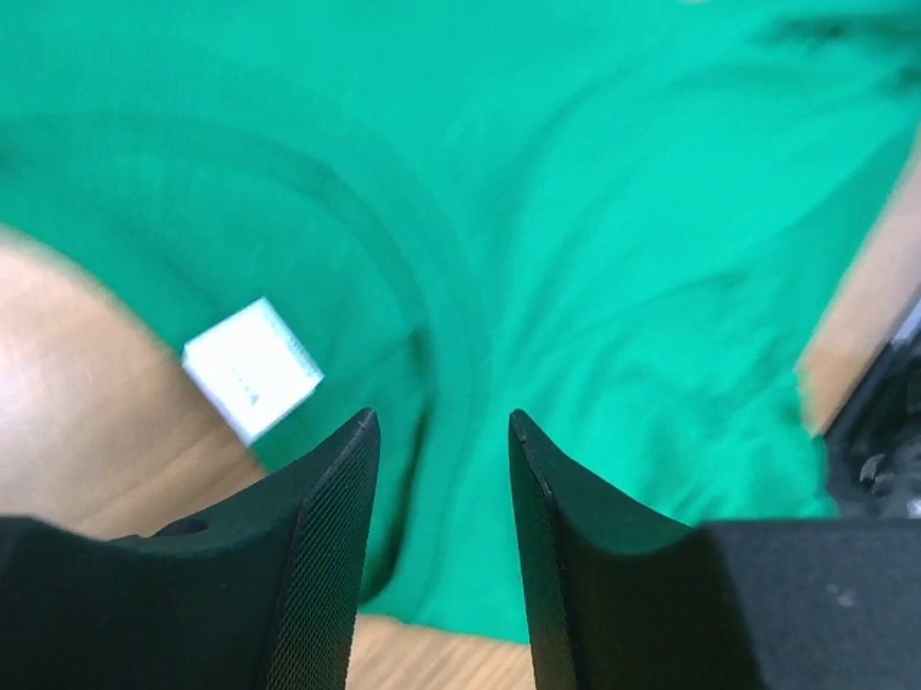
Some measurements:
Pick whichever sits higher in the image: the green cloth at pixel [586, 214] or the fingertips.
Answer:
The green cloth at pixel [586, 214] is higher in the image.
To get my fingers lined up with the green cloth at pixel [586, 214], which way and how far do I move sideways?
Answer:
Roughly 5.8 cm to the right.
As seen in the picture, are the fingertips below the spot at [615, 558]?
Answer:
No.
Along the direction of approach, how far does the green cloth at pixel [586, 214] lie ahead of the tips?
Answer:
The green cloth at pixel [586, 214]: 11.7 cm.
